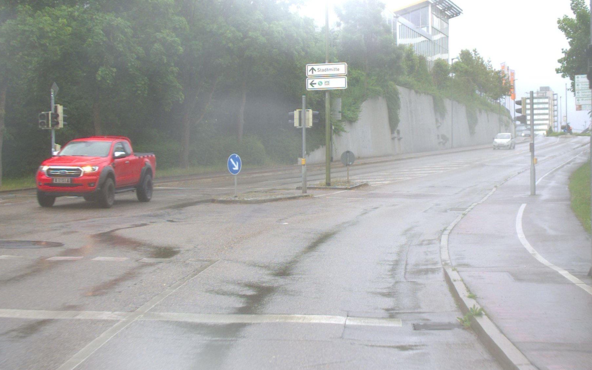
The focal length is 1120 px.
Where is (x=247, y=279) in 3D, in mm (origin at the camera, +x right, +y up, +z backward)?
(-641, -1241, -14720)

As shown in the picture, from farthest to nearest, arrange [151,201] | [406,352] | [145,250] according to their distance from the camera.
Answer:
1. [151,201]
2. [145,250]
3. [406,352]

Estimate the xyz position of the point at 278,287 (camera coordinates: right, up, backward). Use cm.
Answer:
(-21, -127, -1397)

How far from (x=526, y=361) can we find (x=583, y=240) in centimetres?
1258

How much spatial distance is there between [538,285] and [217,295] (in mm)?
3768

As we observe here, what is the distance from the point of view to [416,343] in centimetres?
965

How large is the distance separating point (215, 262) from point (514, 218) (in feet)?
37.0

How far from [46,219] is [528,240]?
11.8 m

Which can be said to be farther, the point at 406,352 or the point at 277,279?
the point at 277,279

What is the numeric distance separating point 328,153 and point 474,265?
52.8 m

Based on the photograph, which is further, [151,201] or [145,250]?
[151,201]

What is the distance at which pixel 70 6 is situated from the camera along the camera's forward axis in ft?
155

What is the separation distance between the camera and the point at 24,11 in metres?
42.2

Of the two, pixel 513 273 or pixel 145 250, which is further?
pixel 145 250

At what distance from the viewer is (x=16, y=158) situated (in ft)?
167

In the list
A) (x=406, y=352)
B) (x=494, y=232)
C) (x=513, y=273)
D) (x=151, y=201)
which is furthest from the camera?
(x=151, y=201)

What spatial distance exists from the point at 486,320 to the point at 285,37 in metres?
40.5

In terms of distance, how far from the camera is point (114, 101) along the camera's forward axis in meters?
49.9

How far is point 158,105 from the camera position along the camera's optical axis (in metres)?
47.8

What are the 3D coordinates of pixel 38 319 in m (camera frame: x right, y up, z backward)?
(-2.50, -1.30, -10.85)

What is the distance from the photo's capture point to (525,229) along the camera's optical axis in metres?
23.2

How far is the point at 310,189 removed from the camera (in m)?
41.0

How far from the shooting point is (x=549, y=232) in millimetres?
22166
